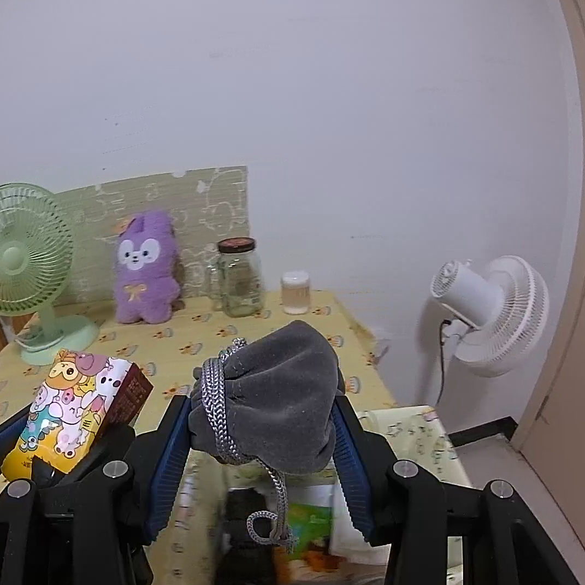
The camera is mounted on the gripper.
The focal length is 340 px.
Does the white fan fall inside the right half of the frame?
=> yes
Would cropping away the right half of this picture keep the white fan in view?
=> no
